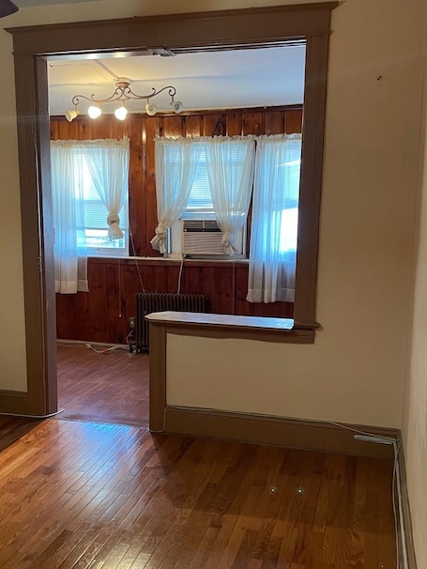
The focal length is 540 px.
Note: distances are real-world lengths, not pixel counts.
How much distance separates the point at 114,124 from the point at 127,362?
2654 mm

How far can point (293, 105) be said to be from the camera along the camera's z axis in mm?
5543

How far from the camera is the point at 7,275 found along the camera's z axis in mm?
3595

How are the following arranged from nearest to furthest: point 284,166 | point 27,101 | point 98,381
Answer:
1. point 27,101
2. point 98,381
3. point 284,166

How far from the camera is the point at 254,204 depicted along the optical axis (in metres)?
5.69

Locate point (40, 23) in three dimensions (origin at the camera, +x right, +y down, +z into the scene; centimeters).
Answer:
(-106, -161, 333)

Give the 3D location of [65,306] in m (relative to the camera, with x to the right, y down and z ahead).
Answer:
(-1.72, 0.26, 6.19)

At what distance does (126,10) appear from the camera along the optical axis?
321 centimetres

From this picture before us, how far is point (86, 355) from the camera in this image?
560 cm

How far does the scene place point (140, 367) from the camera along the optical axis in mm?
5162

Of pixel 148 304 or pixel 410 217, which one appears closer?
pixel 410 217

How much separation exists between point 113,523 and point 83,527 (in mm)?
134

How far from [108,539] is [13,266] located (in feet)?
6.48

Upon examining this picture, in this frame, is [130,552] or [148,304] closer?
[130,552]

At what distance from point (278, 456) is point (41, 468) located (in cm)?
134

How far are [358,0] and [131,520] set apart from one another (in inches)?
112

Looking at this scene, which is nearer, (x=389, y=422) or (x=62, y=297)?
(x=389, y=422)

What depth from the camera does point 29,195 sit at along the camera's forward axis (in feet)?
11.4

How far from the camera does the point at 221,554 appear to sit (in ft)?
7.31

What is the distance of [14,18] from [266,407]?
2.86 m

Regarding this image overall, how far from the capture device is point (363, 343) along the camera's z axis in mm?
3117

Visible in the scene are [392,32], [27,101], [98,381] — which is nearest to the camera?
[392,32]

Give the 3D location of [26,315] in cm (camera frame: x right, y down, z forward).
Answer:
(-126, 21, 359)
